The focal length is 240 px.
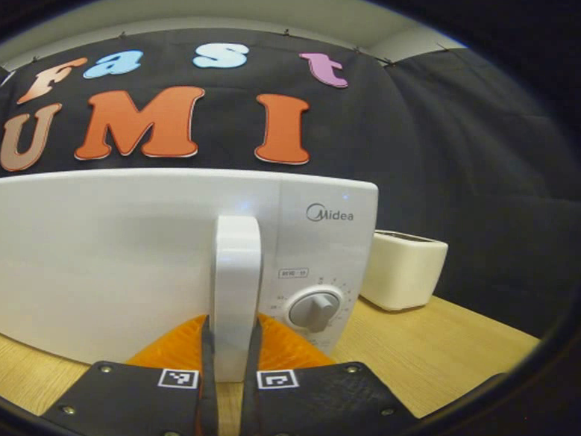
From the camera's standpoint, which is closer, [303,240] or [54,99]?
[303,240]

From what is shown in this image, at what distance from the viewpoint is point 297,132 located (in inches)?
25.49

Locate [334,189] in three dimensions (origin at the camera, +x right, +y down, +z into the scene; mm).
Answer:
(29, -20, 149)

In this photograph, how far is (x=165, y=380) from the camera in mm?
60

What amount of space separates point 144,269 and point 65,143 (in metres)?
0.729

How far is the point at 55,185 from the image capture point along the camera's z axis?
9.1 cm

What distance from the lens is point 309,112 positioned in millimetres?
655

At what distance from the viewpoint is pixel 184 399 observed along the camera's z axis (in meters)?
0.052

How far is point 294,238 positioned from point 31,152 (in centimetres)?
89.2

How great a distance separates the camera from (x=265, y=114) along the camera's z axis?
643mm

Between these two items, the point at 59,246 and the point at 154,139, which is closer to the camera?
the point at 59,246

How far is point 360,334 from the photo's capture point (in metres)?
0.270

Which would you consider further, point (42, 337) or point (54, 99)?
point (54, 99)

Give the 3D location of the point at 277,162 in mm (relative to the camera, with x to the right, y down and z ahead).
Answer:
(-32, -173, 639)

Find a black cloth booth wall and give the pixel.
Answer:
[454, 143]

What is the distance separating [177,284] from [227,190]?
73 millimetres

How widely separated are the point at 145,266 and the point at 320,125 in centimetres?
67.6

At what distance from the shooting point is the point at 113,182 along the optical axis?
10.6cm

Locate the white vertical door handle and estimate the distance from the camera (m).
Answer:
(237,270), 0.110 m
